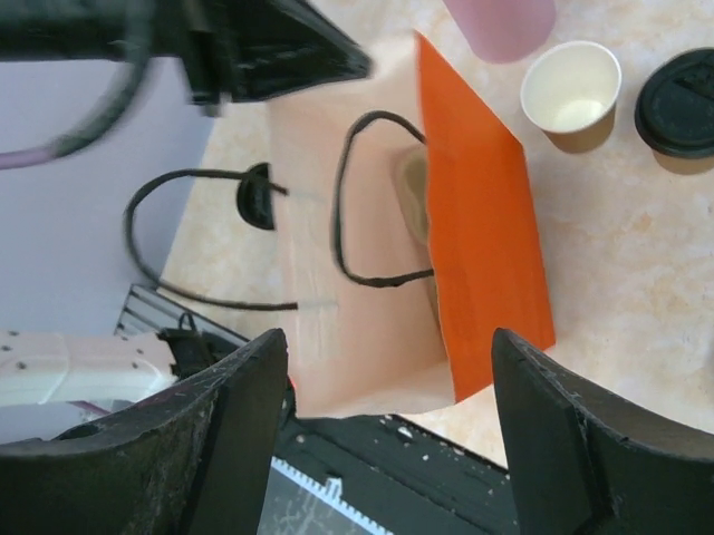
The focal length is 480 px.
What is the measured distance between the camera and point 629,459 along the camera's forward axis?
60 millimetres

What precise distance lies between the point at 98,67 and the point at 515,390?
813 mm

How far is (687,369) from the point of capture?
407 millimetres

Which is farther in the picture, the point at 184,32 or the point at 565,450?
the point at 184,32

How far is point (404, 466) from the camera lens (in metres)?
0.54

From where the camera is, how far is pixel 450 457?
511 millimetres

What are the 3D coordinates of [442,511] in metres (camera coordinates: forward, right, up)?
(0.502, 0.091, -0.259)

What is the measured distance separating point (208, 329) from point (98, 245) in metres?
0.23

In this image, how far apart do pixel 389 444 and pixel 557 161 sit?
369mm

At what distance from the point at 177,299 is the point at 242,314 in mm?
148

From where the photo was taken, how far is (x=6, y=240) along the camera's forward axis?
71.0cm

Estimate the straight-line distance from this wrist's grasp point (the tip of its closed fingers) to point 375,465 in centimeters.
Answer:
45.7

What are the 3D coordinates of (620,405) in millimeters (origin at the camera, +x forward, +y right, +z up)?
(85, 49, -26)

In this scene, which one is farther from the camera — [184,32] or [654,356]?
[654,356]

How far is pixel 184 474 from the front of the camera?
0.08 meters

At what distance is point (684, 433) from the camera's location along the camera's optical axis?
71mm

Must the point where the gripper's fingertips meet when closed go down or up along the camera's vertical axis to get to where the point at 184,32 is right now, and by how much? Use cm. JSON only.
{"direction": "up", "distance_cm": 13.4}

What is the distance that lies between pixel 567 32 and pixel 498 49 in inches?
3.16

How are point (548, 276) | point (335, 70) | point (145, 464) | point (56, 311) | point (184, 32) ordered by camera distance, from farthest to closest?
point (56, 311) → point (548, 276) → point (335, 70) → point (184, 32) → point (145, 464)

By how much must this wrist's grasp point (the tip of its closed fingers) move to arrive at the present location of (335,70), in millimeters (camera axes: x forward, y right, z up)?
(144, -23, 140)

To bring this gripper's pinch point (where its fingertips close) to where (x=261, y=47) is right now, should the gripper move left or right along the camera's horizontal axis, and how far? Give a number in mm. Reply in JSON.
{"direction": "left", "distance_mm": 62}

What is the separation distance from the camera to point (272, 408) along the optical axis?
0.436 feet

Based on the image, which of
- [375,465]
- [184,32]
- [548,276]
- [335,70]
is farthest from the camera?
[375,465]

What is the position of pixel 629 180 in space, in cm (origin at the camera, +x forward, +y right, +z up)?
(46.3, 27.6, 8.9)

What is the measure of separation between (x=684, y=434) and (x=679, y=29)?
1.813 feet

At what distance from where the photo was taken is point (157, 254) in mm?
889
